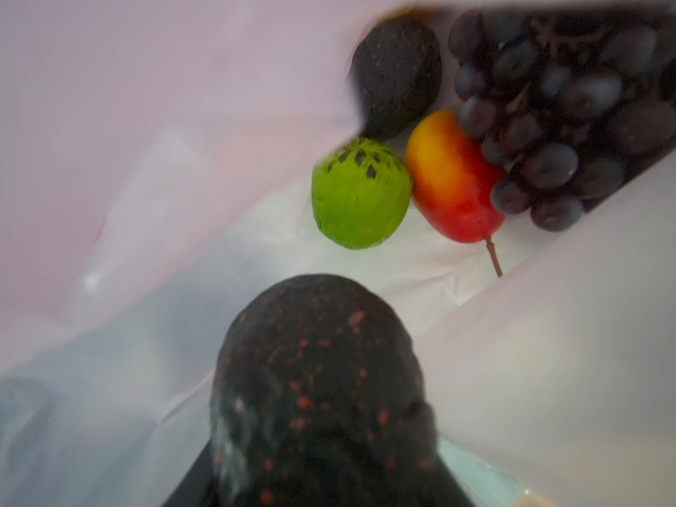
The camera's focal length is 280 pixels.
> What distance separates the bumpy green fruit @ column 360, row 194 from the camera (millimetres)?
174 mm
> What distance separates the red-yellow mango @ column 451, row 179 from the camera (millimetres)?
167 mm
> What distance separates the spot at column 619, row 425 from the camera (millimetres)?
184 mm
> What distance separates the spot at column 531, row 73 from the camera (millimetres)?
132 mm
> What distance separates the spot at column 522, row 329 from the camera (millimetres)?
207 mm
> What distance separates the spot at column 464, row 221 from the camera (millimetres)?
173 mm
